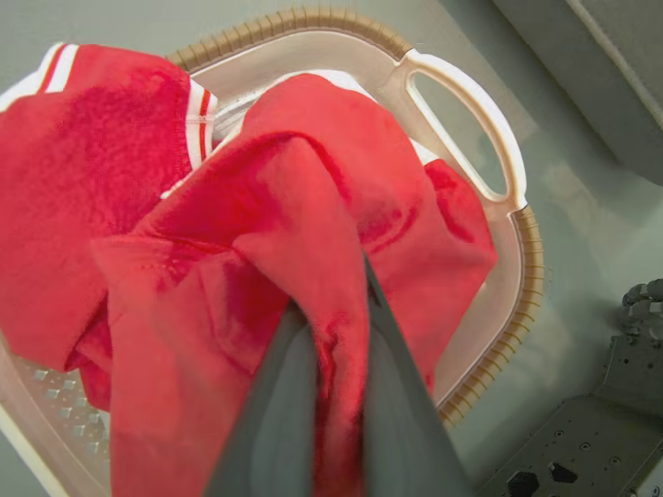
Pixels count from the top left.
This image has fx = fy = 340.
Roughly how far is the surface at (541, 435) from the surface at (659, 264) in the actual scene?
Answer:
29.7 cm
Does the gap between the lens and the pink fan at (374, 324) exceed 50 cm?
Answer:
not in frame
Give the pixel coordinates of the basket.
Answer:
(508, 207)
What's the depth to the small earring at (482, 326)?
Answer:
not found
